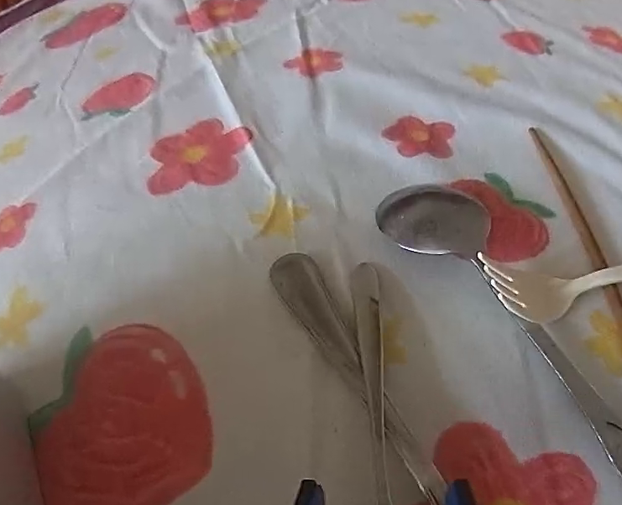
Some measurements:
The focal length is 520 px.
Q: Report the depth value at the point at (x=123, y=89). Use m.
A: 0.310 m.
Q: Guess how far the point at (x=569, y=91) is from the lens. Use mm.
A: 272 mm.
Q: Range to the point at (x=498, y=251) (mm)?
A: 199 mm.
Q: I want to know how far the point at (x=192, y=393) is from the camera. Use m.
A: 0.174 m.
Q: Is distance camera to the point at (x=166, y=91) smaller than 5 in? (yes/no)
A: No.
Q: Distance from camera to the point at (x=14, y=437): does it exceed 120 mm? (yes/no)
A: Yes.
